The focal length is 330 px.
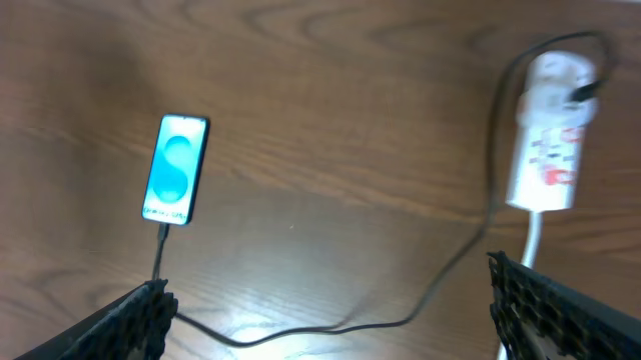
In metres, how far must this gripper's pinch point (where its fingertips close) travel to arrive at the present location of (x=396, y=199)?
0.364

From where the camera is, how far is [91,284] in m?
0.474

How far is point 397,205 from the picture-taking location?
0.442m

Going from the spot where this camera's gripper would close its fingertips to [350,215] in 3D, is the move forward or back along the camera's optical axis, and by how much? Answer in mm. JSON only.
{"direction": "forward", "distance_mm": 352}

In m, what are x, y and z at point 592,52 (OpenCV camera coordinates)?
(0.377, -0.173, 0.442)

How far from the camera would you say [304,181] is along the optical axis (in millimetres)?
459

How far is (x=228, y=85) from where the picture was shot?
19.24 inches

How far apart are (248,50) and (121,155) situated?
0.251m

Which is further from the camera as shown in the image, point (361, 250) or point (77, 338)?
point (361, 250)

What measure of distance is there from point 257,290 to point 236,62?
33.6cm

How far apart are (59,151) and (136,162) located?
133 mm

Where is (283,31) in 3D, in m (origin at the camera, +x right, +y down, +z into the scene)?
(-0.051, -0.222, 0.490)

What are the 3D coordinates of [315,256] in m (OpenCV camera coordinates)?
(-0.002, 0.107, 0.444)

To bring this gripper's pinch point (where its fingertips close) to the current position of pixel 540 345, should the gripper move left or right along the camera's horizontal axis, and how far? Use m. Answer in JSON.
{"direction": "right", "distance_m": 0.055}

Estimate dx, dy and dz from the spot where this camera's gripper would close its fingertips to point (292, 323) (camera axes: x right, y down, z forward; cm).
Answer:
(-3.3, 16.1, 34.2)

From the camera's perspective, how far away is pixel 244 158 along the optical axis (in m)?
0.472

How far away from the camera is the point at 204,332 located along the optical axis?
44.8 cm

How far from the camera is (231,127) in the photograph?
1.574ft

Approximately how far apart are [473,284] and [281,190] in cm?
28.2

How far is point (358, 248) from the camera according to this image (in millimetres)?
440

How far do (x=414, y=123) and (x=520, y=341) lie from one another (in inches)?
15.65

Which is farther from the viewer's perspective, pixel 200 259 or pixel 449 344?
pixel 200 259

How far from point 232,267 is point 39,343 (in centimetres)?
31.0

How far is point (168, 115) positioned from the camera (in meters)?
0.492
